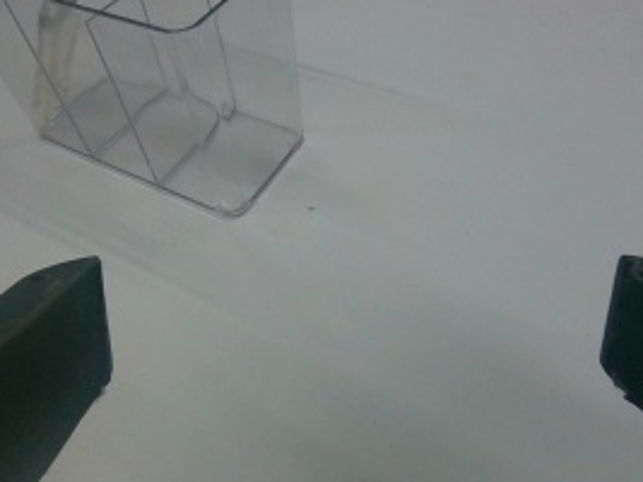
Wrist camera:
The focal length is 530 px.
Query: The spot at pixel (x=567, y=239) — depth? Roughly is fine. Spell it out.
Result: Twenty centimetres.
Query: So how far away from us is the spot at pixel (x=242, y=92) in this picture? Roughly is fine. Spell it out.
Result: Eighteen centimetres.
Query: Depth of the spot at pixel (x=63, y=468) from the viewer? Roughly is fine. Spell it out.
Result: Sixteen centimetres.
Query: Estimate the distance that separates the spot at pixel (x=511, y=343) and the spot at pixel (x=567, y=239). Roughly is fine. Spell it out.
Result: Five centimetres.
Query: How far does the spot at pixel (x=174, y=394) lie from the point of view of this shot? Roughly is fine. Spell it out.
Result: Seventeen centimetres.
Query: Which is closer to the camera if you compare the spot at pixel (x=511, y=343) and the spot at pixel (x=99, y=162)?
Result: The spot at pixel (x=511, y=343).
